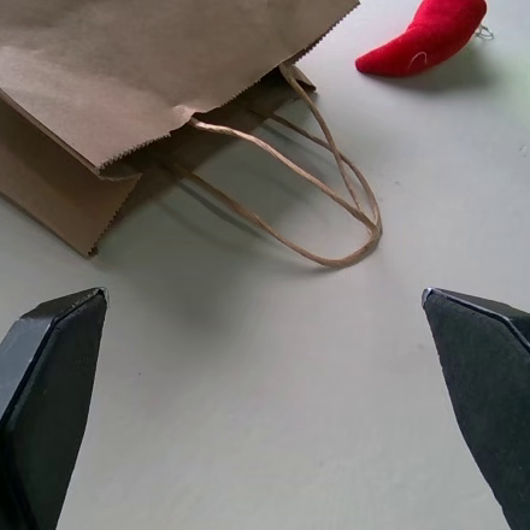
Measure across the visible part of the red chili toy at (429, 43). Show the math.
Physical span ~ 3.4 cm
Endpoints: (411, 23), (444, 60)
Span in pixels = sqrt((444 - 411)**2 + (60 - 23)**2) = 50 px
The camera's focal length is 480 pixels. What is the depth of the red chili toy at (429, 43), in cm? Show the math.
Depth = focal length * physical span / span in pixels = 480 * 3.4 / 50 = 32.6 cm
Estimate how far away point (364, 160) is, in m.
0.28
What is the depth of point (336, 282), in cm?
23.1
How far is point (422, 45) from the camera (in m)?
0.32
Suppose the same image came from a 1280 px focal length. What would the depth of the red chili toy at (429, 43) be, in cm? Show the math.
Depth = focal length * physical span / span in pixels = 1280 * 3.4 / 50 = 87.0 cm
